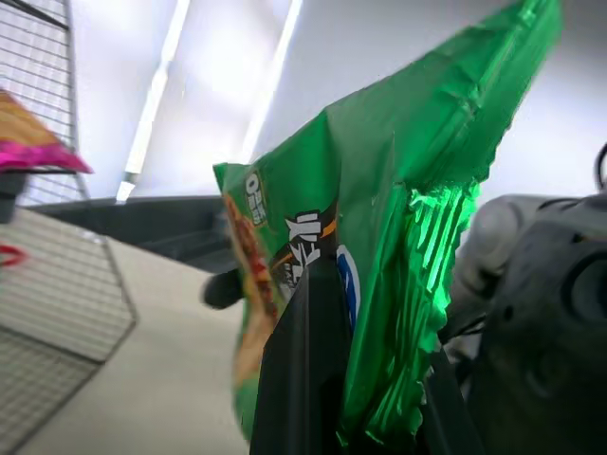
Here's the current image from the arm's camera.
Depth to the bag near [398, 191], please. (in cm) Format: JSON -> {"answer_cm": 6.1}
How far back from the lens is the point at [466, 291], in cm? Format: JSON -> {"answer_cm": 36.7}
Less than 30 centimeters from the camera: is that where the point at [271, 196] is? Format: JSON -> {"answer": true}
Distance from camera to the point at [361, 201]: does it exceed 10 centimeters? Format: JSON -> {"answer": false}
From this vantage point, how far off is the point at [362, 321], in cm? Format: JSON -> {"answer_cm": 6.1}
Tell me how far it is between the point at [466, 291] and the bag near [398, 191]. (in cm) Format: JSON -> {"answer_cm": 34.5}
